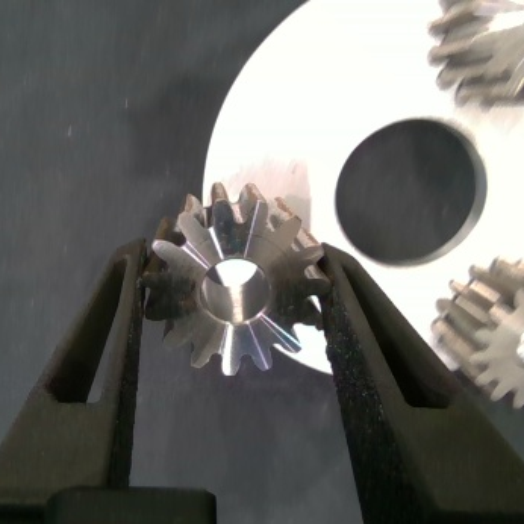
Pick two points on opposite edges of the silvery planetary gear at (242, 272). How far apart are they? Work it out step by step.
Physical size ≈ 3.9 cm
Edges: (186, 343), (291, 213)
Size in pixels = √((291 − 186)² + (343 − 213)²) = 167 px
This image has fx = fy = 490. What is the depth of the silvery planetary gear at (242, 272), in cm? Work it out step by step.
Depth = focal length × physical size ÷ size in pixels = 490 × 3.9 ÷ 167 = 11.4 cm
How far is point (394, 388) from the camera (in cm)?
8.0
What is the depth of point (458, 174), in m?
0.167
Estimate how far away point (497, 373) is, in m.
0.157
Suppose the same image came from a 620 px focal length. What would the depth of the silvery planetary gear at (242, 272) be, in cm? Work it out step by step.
Depth = focal length × physical size ÷ size in pixels = 620 × 3.9 ÷ 167 = 14.5 cm
